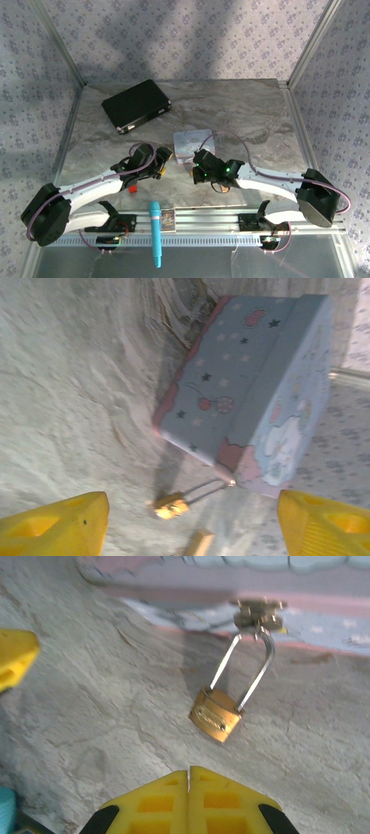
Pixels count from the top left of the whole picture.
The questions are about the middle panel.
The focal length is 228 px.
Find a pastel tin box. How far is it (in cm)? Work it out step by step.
Location: (254, 381)
Endpoints: (212, 465), (306, 295)
Apparent size = √((306 − 212)² + (465 − 295)²) = 194 px
Physical size ≈ 11.7 cm
Depth = focal length × physical size / apparent size = 228 × 11.7 / 194 = 13.8 cm
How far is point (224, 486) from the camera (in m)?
0.321
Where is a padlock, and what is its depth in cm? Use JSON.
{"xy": [172, 505], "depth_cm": 19.8}
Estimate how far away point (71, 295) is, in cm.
10.1
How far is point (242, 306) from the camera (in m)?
0.159
